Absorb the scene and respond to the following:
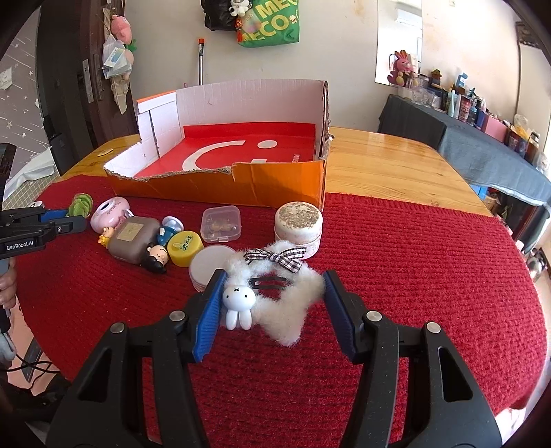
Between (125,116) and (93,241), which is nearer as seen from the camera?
(93,241)

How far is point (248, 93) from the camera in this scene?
1.049ft

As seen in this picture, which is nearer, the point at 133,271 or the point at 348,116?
the point at 133,271

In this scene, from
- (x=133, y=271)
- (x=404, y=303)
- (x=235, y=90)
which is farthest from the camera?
(x=235, y=90)

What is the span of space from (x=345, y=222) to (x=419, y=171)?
0.715 ft

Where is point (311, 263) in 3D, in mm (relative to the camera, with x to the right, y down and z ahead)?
(28, 33, 155)

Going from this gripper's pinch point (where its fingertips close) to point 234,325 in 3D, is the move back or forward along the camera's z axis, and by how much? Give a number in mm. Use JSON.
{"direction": "back", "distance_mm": 35}

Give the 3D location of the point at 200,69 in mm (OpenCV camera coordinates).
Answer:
(-451, -928, 1021)

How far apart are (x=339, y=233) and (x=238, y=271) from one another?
3.95 inches

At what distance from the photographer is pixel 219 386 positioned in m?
0.088

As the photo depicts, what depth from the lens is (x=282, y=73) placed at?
1.042 m

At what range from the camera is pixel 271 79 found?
0.977 feet

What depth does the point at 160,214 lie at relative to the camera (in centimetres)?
20.5

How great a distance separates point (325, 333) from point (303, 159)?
0.229 meters

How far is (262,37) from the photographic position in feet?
2.624

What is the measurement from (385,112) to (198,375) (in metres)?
1.377

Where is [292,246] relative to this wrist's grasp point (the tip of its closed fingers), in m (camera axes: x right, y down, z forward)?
(0.011, -0.020, 0.004)

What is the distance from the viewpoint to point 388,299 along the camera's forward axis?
126 millimetres

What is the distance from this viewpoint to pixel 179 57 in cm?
100.1

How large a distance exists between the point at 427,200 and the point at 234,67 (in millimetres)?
1300

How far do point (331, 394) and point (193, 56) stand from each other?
1.569 m

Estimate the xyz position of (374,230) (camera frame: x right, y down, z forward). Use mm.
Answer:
(91, 10, 178)

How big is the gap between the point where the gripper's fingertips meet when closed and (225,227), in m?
0.066

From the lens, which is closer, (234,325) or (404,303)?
(234,325)

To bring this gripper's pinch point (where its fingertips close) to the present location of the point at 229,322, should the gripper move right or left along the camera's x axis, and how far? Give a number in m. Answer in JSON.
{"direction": "left", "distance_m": 0.023}

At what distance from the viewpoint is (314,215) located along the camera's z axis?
0.494ft

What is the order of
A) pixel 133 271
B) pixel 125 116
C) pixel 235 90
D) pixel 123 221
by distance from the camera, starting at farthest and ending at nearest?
pixel 125 116, pixel 235 90, pixel 123 221, pixel 133 271
